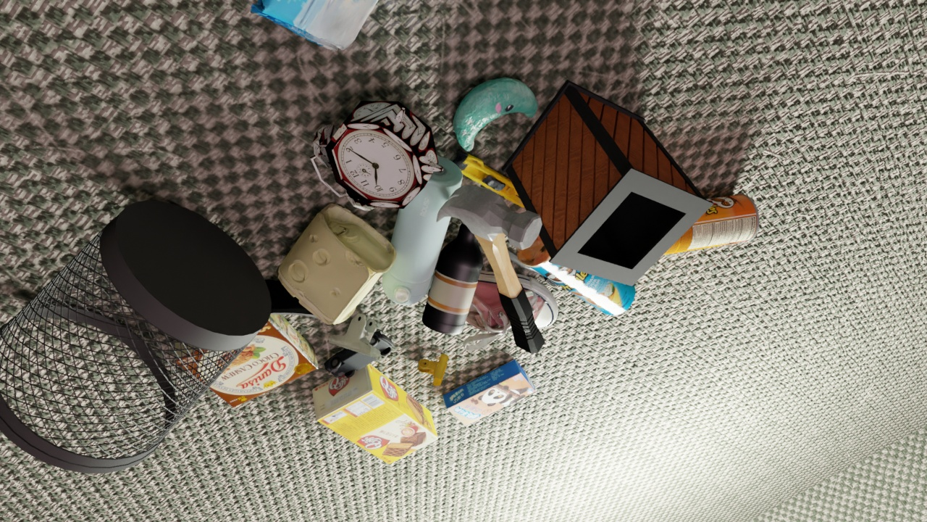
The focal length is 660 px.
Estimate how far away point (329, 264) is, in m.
0.792
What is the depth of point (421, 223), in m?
0.816
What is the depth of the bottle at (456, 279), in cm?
89.1
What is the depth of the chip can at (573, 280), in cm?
98.5
